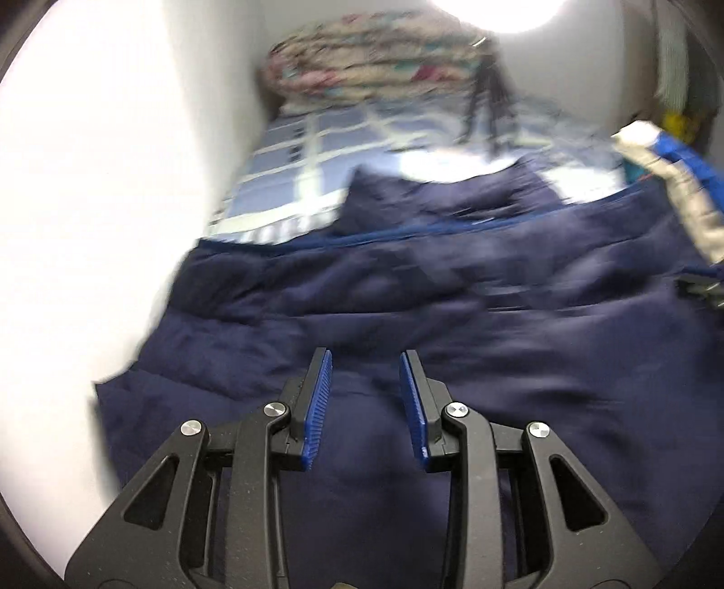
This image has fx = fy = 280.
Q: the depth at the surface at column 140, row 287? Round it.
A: 0.21 m
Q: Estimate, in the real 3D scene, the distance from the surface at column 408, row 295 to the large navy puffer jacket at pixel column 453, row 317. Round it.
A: 0.03 m
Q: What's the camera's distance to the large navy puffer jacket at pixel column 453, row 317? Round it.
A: 0.16 m
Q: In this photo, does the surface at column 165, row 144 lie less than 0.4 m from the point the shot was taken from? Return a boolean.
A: true
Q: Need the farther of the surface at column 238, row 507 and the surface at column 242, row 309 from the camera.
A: the surface at column 242, row 309
